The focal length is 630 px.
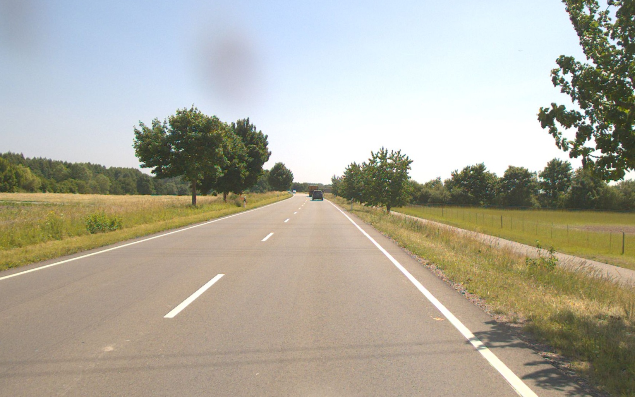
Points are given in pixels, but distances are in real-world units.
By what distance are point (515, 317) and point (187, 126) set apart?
37.6 meters

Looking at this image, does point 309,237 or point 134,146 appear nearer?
point 309,237

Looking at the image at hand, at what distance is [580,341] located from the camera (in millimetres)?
6554

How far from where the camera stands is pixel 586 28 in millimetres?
7899

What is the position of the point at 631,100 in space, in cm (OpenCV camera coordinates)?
(392, -117, 765)

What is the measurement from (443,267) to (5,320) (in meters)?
8.40

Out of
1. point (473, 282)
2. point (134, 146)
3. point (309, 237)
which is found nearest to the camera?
point (473, 282)

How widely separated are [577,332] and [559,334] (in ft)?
0.95

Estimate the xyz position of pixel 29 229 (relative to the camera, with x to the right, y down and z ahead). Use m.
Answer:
(-8.08, 0.82, 17.91)

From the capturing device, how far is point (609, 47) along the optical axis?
8.17 m

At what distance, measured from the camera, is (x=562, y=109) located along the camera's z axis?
836 centimetres

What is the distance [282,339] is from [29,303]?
13.6 ft

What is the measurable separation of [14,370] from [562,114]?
662 cm

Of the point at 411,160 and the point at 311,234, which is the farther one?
the point at 411,160

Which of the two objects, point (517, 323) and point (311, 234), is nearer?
point (517, 323)

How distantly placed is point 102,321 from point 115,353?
161 cm

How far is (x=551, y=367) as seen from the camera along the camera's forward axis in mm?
5432

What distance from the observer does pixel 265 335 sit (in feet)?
22.1

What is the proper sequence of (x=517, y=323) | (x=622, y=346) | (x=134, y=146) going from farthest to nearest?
(x=134, y=146) > (x=517, y=323) > (x=622, y=346)

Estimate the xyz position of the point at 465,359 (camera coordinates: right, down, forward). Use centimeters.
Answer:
(140, 145, 587)

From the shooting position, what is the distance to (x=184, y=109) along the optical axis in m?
43.6

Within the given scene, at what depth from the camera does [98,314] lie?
7.88 m

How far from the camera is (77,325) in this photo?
717cm
